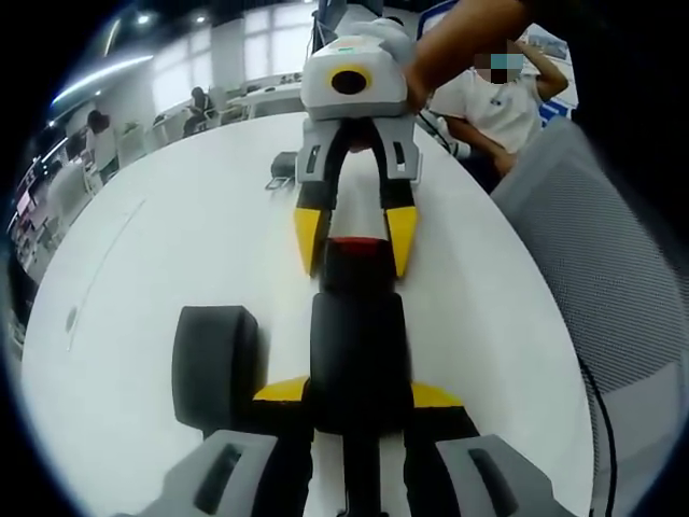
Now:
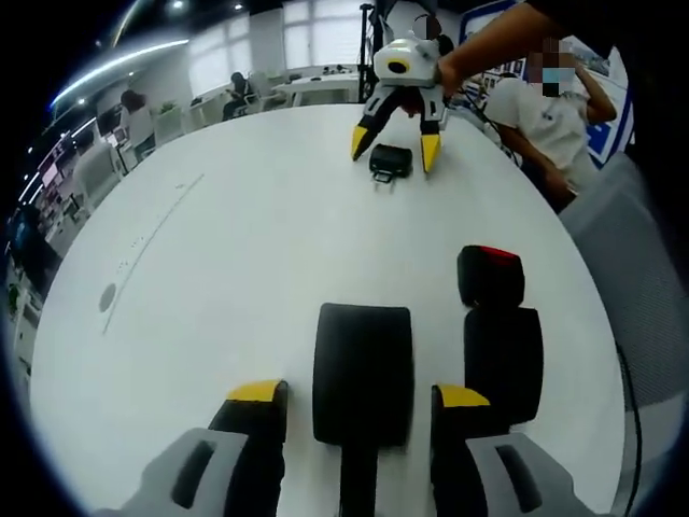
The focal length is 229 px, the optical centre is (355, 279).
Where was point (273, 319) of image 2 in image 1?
[174, 318]
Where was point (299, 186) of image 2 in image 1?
[215, 199]
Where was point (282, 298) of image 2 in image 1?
[181, 300]
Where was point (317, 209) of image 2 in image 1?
[222, 218]
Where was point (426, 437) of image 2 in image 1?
hidden
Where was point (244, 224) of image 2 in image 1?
[167, 239]
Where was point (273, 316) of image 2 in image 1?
[174, 315]
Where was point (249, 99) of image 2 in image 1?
[209, 114]
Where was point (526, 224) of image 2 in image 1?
[444, 204]
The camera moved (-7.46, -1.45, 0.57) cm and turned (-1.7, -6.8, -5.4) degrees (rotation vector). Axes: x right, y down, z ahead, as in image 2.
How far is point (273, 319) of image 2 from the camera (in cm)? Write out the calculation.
In image 1: (174, 318)
Lens distortion: too large to triangulate
Depth ~ 15.3 cm
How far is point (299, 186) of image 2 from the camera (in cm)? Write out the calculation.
In image 1: (215, 199)
Lens distortion: too large to triangulate
Depth ~ 25.4 cm
